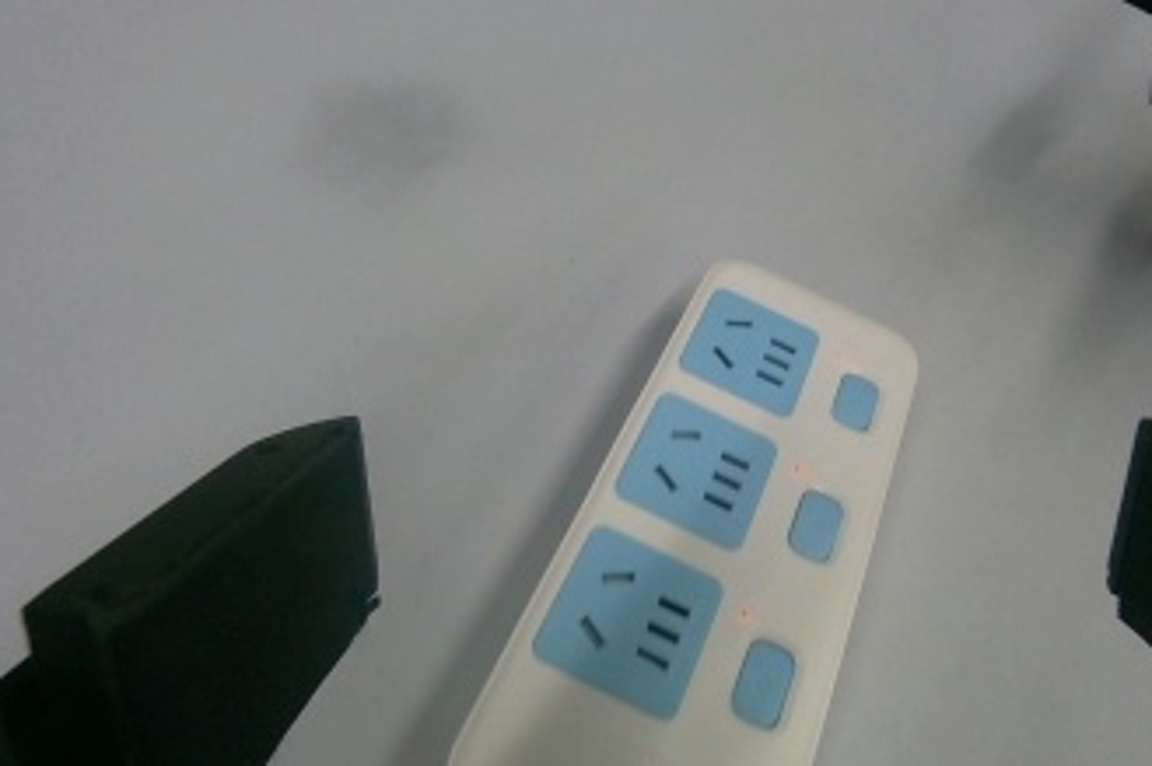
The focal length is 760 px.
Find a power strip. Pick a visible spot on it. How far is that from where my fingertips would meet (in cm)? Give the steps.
Where the fingertips would meet: pixel (737, 442), depth ≈ 11.4 cm
Power strip: pixel (653, 697), depth ≈ 16.3 cm
Forward = object depth - fingertip depth = 16.3 - 11.4 = 4.9 cm
Right of the fingertips ≈ -1.4 cm
Down from the fingertips ≈ 5.8 cm
Distance = sqrt(forward^2 + right^2 + down^2) = sqrt(4.9^2 + (-1.4)^2 + 5.8^2) = 7.7 cm
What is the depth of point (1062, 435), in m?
0.263
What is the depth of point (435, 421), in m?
0.218
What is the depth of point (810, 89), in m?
0.338
